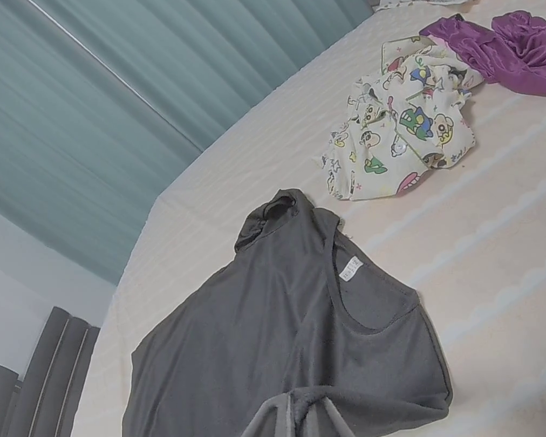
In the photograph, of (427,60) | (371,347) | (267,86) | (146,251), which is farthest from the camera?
(267,86)

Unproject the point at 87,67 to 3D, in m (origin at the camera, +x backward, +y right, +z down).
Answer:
(-1.443, -1.122, -0.938)

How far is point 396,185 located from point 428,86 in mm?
151

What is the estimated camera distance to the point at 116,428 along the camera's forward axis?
0.47m

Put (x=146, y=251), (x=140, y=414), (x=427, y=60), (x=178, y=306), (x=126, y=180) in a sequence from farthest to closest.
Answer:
(x=126, y=180) → (x=146, y=251) → (x=178, y=306) → (x=140, y=414) → (x=427, y=60)

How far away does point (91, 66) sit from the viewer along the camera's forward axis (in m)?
1.44

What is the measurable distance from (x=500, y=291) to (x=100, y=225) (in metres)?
2.56

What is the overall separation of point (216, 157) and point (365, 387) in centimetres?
113.4

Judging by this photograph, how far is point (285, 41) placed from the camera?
1470 mm

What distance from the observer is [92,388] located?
681 mm

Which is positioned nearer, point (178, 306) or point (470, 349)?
point (470, 349)

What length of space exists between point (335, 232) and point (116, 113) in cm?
180.0

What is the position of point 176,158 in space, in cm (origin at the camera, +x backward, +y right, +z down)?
(-186.0, -65.3, -41.1)

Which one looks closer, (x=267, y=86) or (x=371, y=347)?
(x=371, y=347)

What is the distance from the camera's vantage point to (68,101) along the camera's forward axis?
154.1 centimetres

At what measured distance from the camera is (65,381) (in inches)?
63.93

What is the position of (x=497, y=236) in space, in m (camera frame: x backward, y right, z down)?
(-0.235, 0.228, 0.012)

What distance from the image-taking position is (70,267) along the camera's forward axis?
2.29 meters

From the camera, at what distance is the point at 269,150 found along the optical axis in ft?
2.64

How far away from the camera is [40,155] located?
171.0cm

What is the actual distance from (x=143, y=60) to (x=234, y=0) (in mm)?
600

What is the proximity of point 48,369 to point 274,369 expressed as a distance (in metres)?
2.32
